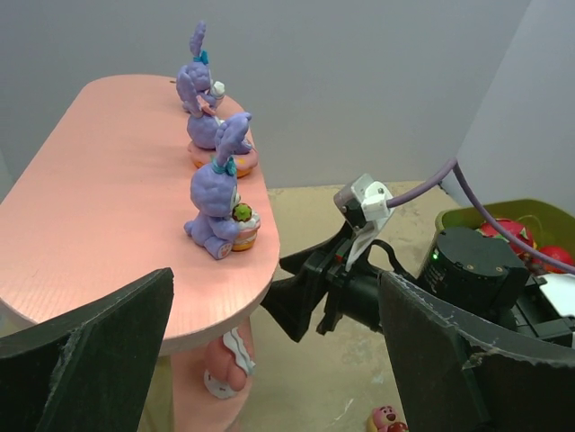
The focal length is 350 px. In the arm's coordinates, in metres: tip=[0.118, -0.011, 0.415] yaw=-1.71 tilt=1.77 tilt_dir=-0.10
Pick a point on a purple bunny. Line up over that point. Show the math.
Purple bunny: pixel (214, 231)
Where the gripper would land: (259, 353)
Error right in the picture ≈ -0.034 m
Error up in the picture ≈ 0.066 m
Picture right, in the arm's axes = (cos(yaw), sin(yaw)) = (cos(-1.71), sin(-1.71)) = (-0.139, -0.990)
Picture up, in the arm's axes = (-sin(yaw), cos(yaw)) = (0.990, -0.139)
Move = error right · picture right + error up · picture up = -0.034 · (-0.139, -0.990) + 0.066 · (0.990, -0.139) = (0.070, 0.024) m
Goal = tip + move = (0.118, -0.011) + (0.070, 0.024) = (0.188, 0.013) m
Distance to move = √(0.070² + 0.024²) = 0.074 m
Lined up to begin with (within 0.02 m)? 0.074 ≥ 0.02, so no
